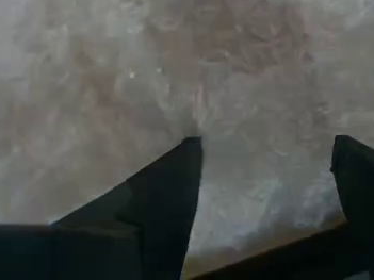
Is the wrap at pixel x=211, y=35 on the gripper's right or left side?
Looks like left.
